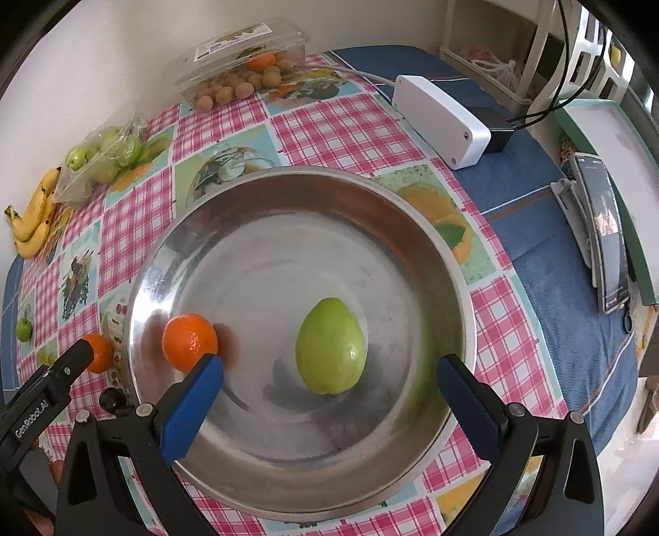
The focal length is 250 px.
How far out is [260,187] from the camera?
0.569 feet

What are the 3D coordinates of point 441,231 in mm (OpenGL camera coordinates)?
(88, 40, -179)

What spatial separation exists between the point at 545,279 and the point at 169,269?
0.31m

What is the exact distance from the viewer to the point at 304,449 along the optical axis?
5.51 inches

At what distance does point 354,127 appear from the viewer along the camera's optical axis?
220 mm

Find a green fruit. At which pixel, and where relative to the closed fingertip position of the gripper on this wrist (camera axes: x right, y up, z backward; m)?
(331, 346), offset (0.001, 0.004, 0.002)

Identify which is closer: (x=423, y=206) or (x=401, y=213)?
(x=401, y=213)

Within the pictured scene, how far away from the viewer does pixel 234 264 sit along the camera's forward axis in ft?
0.60

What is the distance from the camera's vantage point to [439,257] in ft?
0.46

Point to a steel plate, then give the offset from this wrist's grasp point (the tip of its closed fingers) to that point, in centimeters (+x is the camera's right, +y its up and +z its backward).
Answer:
[288,198], offset (-3.0, 10.0, -5.1)

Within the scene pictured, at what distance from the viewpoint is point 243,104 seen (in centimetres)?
25.4

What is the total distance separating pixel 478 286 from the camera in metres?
0.16

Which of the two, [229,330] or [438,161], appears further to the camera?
[438,161]

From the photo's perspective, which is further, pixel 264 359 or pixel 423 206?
pixel 423 206

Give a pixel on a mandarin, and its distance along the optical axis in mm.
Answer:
(190, 341), 134 mm

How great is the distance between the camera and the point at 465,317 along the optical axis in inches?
4.98

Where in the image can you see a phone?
(605,231)

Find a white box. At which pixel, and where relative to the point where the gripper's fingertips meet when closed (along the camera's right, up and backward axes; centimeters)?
(440, 120), offset (10.1, 18.5, -4.9)

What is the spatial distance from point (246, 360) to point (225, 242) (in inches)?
3.61

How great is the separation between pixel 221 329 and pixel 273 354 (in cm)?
4.4

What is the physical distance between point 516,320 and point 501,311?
0.051 ft

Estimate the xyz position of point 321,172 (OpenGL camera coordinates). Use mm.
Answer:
(-5, 78, -166)
